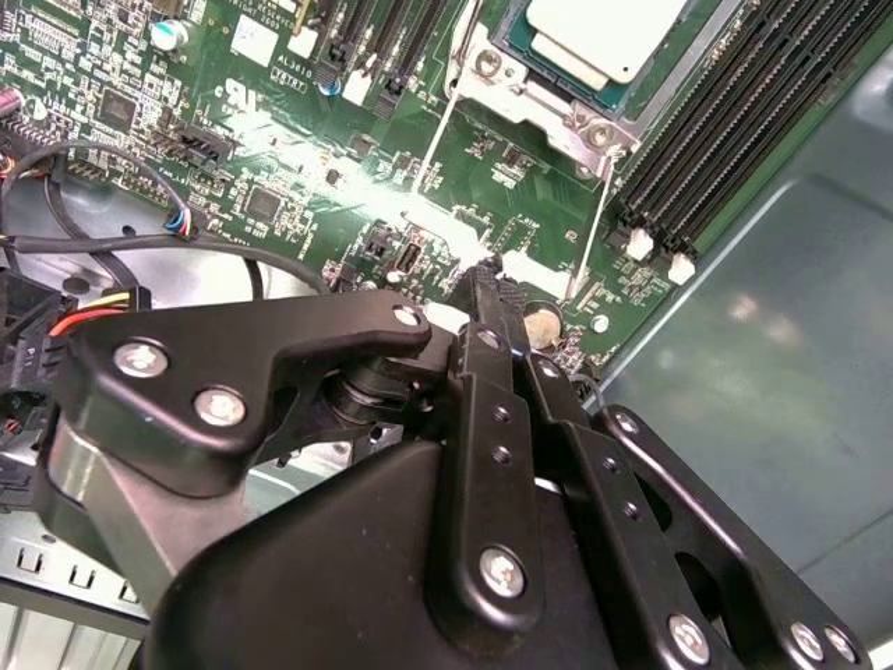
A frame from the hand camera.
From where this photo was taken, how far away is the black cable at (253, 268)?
Roughly 231 millimetres from the viewpoint.
